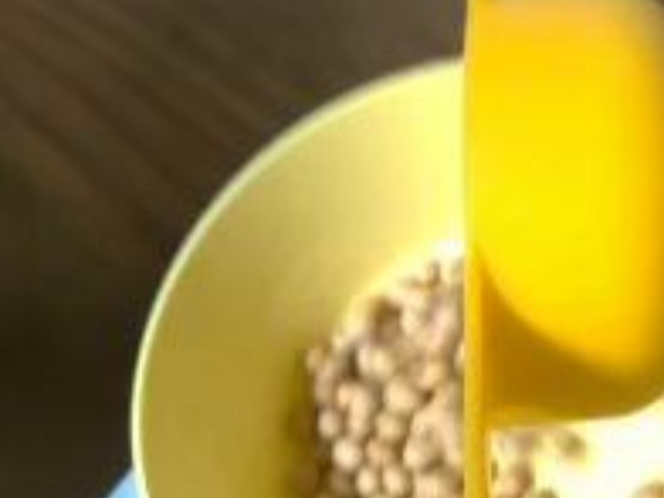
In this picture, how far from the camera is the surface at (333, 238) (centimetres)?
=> Approximately 22.1 cm.
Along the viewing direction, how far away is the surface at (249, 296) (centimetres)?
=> The depth is 21.4 cm.
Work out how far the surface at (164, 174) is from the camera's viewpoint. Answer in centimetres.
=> About 33.0 cm.
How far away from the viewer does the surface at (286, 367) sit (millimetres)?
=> It's 221 mm away.
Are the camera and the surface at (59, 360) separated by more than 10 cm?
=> yes
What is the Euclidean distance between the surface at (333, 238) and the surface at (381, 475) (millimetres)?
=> Close to 48 mm.
